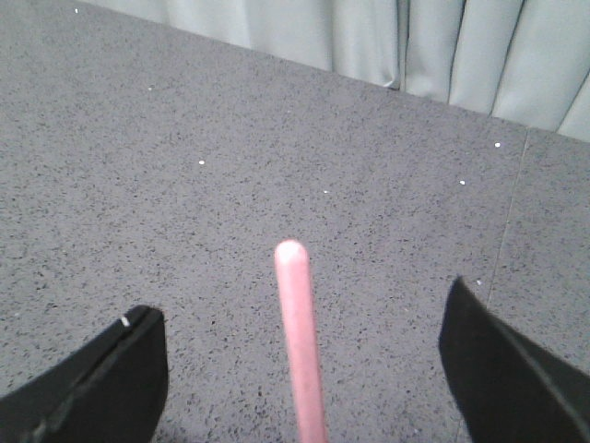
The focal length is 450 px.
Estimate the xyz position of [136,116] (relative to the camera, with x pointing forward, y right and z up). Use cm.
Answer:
(49.2, -16.7, 10.1)

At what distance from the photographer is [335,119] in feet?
1.645

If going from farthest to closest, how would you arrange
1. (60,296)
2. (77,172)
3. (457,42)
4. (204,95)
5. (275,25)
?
(275,25), (204,95), (457,42), (77,172), (60,296)

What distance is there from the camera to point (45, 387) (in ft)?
0.254

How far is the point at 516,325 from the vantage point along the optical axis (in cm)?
33.3

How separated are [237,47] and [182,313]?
1.315 feet

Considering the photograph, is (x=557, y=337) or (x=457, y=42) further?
(x=457, y=42)

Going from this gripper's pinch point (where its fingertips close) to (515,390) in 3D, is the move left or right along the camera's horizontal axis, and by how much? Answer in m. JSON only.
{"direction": "right", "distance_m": 0.036}

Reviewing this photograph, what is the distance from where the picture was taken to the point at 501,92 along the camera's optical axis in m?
0.497

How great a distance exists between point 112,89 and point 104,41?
0.119 m

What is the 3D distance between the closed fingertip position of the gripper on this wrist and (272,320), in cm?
21.8

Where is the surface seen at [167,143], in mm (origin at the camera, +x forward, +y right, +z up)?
(463, -127, 68)

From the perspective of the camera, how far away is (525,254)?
1.245ft

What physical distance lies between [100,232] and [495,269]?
0.325 meters

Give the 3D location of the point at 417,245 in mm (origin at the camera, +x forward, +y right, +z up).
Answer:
(382, 105, -29)

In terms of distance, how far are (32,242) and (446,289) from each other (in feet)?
1.089

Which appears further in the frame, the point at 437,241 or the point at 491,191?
the point at 491,191

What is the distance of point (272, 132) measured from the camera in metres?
0.482

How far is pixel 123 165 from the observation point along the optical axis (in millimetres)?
437

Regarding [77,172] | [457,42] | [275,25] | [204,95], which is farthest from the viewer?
[275,25]

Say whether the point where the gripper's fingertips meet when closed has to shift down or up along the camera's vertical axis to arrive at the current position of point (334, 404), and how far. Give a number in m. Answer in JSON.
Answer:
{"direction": "down", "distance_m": 0.090}

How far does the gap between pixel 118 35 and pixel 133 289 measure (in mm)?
416

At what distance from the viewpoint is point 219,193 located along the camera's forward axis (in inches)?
16.38

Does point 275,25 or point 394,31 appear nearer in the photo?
point 394,31

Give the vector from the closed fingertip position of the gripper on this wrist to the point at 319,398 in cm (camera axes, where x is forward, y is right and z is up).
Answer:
(0.8, 0.4, -1.9)

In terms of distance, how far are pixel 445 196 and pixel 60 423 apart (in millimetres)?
400

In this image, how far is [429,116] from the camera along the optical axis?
0.510m
